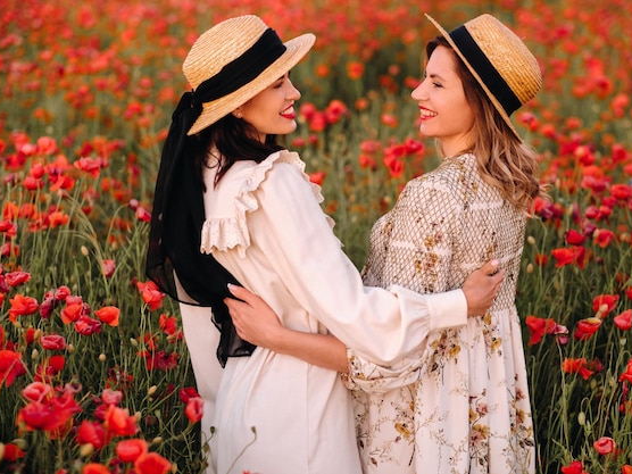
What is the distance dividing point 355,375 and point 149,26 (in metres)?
5.27

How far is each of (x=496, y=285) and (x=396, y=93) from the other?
4.35 m

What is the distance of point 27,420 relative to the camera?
165cm

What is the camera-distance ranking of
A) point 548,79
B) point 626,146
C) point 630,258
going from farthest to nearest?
1. point 548,79
2. point 626,146
3. point 630,258

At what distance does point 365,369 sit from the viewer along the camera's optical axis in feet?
6.84

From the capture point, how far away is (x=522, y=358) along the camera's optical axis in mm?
2433

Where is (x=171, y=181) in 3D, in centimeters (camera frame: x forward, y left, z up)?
(215, 36, 14)

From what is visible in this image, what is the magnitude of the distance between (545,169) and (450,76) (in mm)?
2179

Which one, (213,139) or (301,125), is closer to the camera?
(213,139)

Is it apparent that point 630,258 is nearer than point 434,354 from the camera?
No

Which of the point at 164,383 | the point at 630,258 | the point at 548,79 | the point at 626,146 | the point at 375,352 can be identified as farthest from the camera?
the point at 548,79

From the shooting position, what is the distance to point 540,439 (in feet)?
9.19

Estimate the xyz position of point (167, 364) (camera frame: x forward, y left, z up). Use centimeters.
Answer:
(246, 43, -37)

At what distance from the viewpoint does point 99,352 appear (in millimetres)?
2727

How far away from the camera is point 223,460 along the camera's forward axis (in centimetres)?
221

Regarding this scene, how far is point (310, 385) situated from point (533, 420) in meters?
0.98

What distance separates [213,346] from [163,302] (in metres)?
0.76

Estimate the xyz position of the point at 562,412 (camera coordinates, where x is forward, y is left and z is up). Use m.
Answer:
(2.49, -0.72, -0.51)

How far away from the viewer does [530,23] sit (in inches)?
267

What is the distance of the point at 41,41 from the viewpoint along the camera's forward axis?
6.49 metres

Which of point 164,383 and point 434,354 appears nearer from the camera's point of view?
point 434,354

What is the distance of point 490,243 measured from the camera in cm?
224

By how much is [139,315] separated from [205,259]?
0.80 metres
